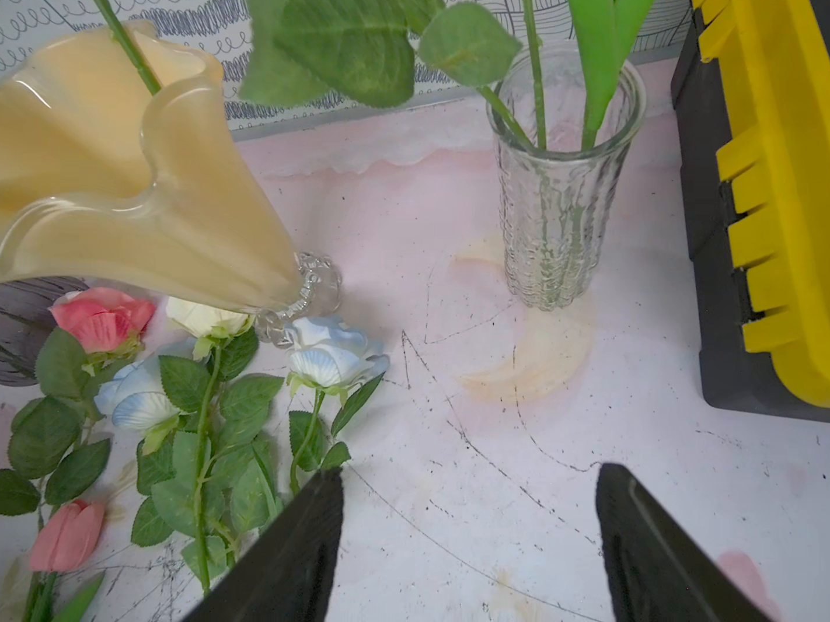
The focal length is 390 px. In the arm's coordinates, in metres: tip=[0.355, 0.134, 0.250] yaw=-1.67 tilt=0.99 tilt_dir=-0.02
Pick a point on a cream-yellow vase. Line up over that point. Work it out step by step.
Cream-yellow vase: at (87, 178)
Going straight down, the gripper lands at: (507, 499)
Gap right in the picture ≈ -0.240 m
Gap up in the picture ≈ 0.156 m
Picture right, in the arm's axes = (cos(yaw), sin(yaw)) = (cos(-1.67), sin(-1.67)) = (-0.099, -0.995)
Picture up, in the arm's axes = (-sin(yaw), cos(yaw)) = (0.995, -0.099)
Move = gap right * picture right + gap up * picture up = -0.240 * (-0.099, -0.995) + 0.156 * (0.995, -0.099) = (0.179, 0.223) m
New position = tip + move = (0.355, 0.134) + (0.179, 0.223) = (0.534, 0.357) m
Distance to move = sqrt(0.179^2 + 0.223^2) = 0.286 m
Lined up to begin with (within 0.02 m)? 0.286 >= 0.02, so no
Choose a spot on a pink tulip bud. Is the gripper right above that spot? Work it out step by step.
Pink tulip bud: at (64, 545)
Going straight down, the gripper lands at: (507, 499)
Gap right in the picture ≈ -0.336 m
Gap up in the picture ≈ -0.030 m
Picture right, in the arm's axes = (cos(yaw), sin(yaw)) = (cos(-1.67), sin(-1.67)) = (-0.099, -0.995)
Picture up, in the arm's axes = (-sin(yaw), cos(yaw)) = (0.995, -0.099)
Move = gap right * picture right + gap up * picture up = -0.336 * (-0.099, -0.995) + (-0.030) * (0.995, -0.099) = (0.003, 0.337) m
New position = tip + move = (0.355, 0.134) + (0.003, 0.337) = (0.358, 0.471) m
Distance to move = sqrt(0.003^2 + 0.337^2) = 0.337 m
Lined up (within 0.02 m)? 0.337 >= 0.02, so no
